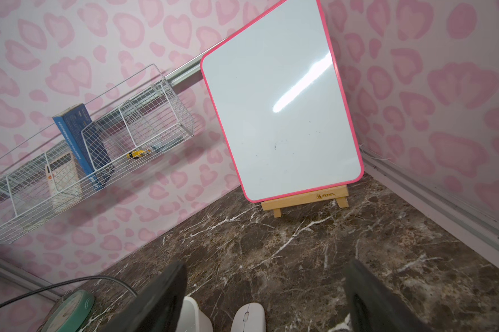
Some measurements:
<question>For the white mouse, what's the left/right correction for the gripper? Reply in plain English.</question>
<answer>Centering the tool tip on the white mouse calls for a sideways translation of 0.9 inches to the left.</answer>
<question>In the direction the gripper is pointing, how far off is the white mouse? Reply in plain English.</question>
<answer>The fingertips would draw even with the white mouse after a forward move of 4.2 inches.</answer>
